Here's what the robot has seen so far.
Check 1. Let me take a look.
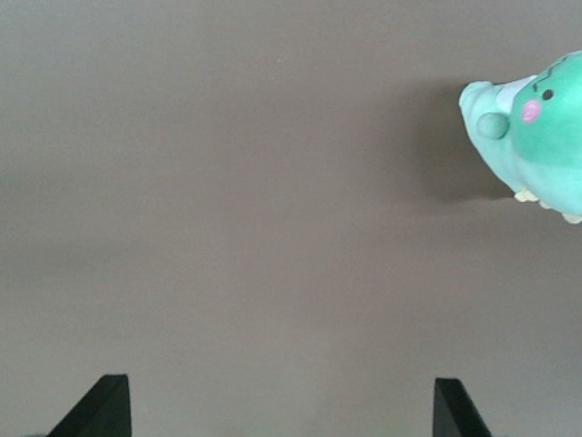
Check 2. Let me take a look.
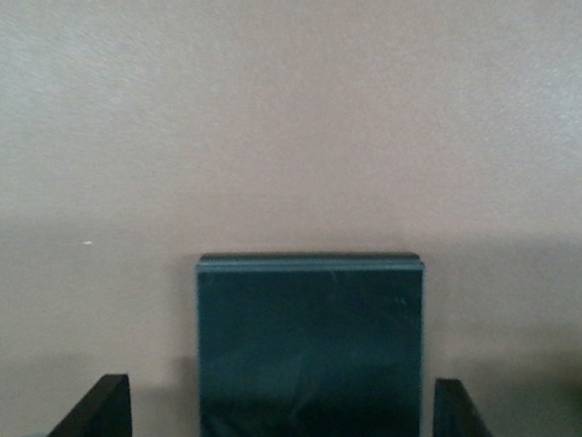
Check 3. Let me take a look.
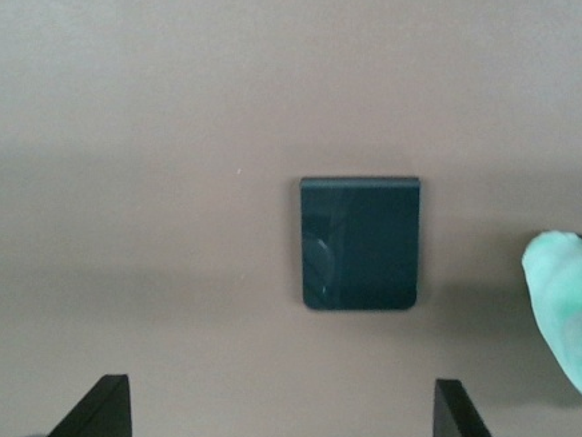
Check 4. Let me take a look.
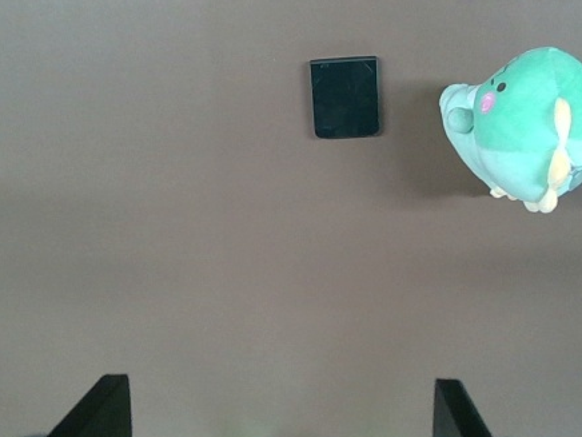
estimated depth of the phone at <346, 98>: 0.553 m.
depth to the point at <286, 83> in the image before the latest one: 0.303 m.
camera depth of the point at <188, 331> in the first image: 0.615 m.
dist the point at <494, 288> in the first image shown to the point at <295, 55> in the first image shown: 0.343 m.
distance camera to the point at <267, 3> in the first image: 0.486 m.
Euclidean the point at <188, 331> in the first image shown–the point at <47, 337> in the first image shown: 0.167 m.
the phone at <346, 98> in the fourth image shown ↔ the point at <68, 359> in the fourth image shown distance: 0.497 m.
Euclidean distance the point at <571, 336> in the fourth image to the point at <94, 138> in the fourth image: 0.622 m.
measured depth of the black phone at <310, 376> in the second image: 0.168 m.
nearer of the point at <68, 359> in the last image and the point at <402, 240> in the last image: The point at <402, 240> in the last image.
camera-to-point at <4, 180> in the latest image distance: 0.633 m.
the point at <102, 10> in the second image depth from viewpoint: 0.168 m.
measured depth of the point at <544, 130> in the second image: 0.171 m.
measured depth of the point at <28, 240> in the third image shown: 0.344 m.
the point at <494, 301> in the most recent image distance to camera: 0.617 m.
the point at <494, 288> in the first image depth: 0.585 m.
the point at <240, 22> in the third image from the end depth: 0.168 m.
